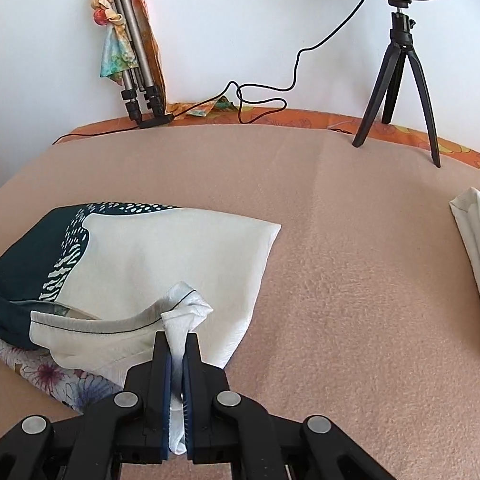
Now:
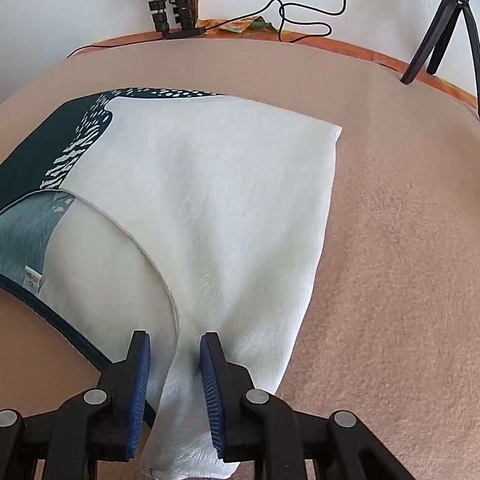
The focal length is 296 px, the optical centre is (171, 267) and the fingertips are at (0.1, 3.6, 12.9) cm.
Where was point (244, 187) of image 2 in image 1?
[191, 295]
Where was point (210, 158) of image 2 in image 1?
[167, 272]
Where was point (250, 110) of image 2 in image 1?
[199, 222]
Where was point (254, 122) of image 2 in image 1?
[203, 233]
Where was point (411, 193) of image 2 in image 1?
[345, 274]
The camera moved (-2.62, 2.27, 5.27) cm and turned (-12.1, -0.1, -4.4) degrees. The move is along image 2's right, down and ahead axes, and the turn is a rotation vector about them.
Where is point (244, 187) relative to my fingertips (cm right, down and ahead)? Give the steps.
In image 1: (191, 295)
Lens distortion: too large to triangulate
Depth by eye ≈ 15.8 cm
Right of the camera ≈ 4.1 cm
Down from the camera ≈ -4.5 cm
From the fingertips = (right, down, depth) - fingertips = (4.1, -4.5, 15.8) - (0.1, 3.6, 12.9) = (4.0, -8.1, 2.9) cm
Would closing now pinch that exact spot? no
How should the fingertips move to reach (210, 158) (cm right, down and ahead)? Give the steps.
In image 1: (167, 272)
Lens distortion: too large to triangulate
Depth by eye ≈ 16.7 cm
Right of the camera ≈ 2.3 cm
Down from the camera ≈ -6.5 cm
From the fingertips = (right, down, depth) - fingertips = (2.3, -6.5, 16.7) - (0.1, 3.6, 12.9) = (2.2, -10.1, 3.8) cm
Would closing now pinch that exact spot? no
